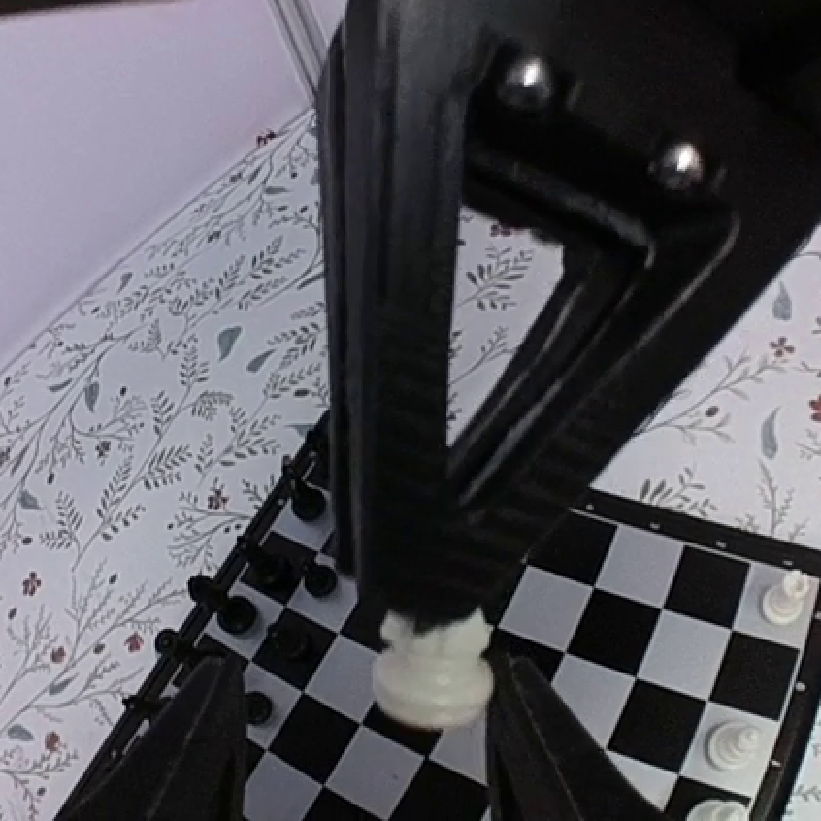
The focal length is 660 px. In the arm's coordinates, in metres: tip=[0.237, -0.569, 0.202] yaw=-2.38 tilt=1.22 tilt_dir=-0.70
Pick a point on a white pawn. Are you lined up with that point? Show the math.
White pawn: pixel (431, 678)
Where the gripper would land if it went straight down: (497, 790)
Gap right in the picture ≈ 0.013 m, after correcting for the viewing angle (in raw pixels, the point is left of the landing spot)
Gap up in the picture ≈ -0.003 m
Picture right, in the arm's axes = (cos(yaw), sin(yaw)) = (cos(-2.38), sin(-2.38)) = (-0.724, -0.690)
Picture up, in the arm's axes = (-sin(yaw), cos(yaw)) = (0.690, -0.724)
Move = gap right × picture right + gap up × picture up = 0.013 × (-0.724, -0.690) + (-0.003) × (0.690, -0.724) = (-0.011, -0.007) m
Target = tip + move = (0.237, -0.569) + (-0.011, -0.007) = (0.226, -0.576) m
Distance to move = √((-0.011)² + (-0.007)²) = 0.013 m
Lined up (within 0.02 m)? 0.013 < 0.02, so yes
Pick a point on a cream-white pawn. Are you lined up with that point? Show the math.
Cream-white pawn: pixel (732, 746)
Where the gripper would land if it went straight down: (497, 790)
Gap right in the picture ≈ 0.095 m
Gap up in the picture ≈ -0.001 m
Picture right, in the arm's axes = (cos(yaw), sin(yaw)) = (cos(-2.38), sin(-2.38)) = (-0.724, -0.690)
Picture up, in the arm's axes = (-sin(yaw), cos(yaw)) = (0.690, -0.724)
Move = gap right × picture right + gap up × picture up = 0.095 × (-0.724, -0.690) + (-0.001) × (0.690, -0.724) = (-0.069, -0.065) m
Target = tip + move = (0.237, -0.569) + (-0.069, -0.065) = (0.168, -0.634) m
Distance to move = √((-0.069)² + (-0.065)²) = 0.095 m
Lined up (within 0.02 m)? 0.095 ≥ 0.02, so no
